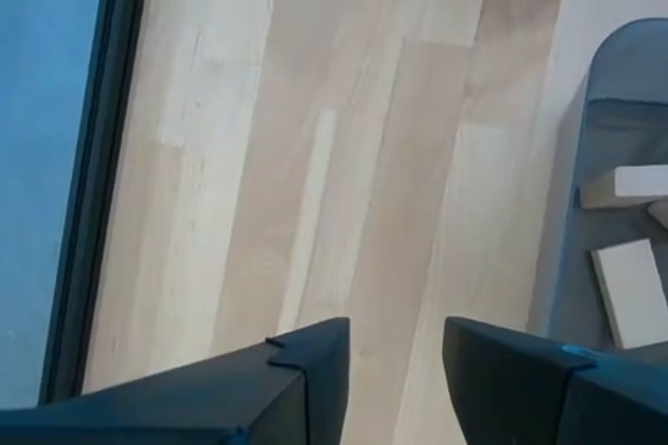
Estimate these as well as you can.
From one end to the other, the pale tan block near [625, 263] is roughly 6.1 centimetres.
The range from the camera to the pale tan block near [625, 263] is 27.2 centimetres.
